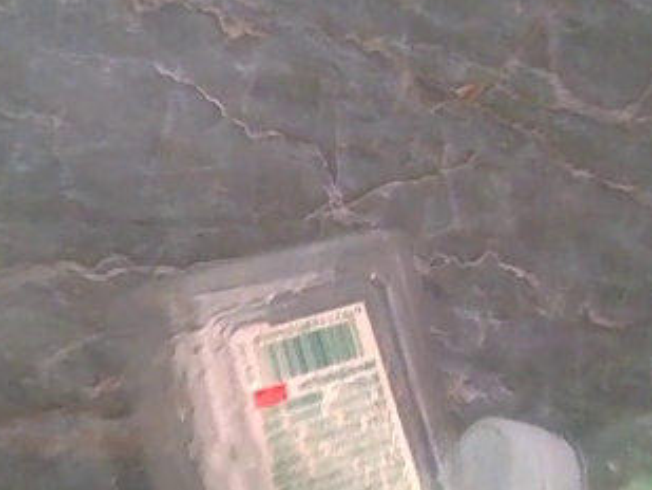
Estimate the camera's range to the surface at 300,176.
A) 125 millimetres B) 220 millimetres C) 71 millimetres
B)
Checking: how far is the surface at 152,442 from my camera right now?
A) 193 millimetres B) 111 millimetres C) 64 millimetres
A)
Depth of the surface at 507,5 from the viewer?
A) 252 millimetres B) 376 millimetres C) 561 millimetres
A)
How far back from the lens is the surface at 389,480?
A) 22 millimetres B) 148 millimetres C) 79 millimetres D) 42 millimetres
B)
farther from camera: the surface at 271,112 or the surface at 330,300?
A) the surface at 330,300 B) the surface at 271,112
B)
So how far away from us is the surface at 182,182 in this picture?
A) 208 millimetres B) 101 millimetres C) 430 millimetres
A)
How much distance lies between the surface at 182,182 and the surface at 152,442, point to point?
A) 30 millimetres B) 64 millimetres
B)
Say how far the surface at 330,300 is from the surface at 389,480.
A) 20 millimetres B) 11 millimetres C) 61 millimetres D) 34 millimetres
D)
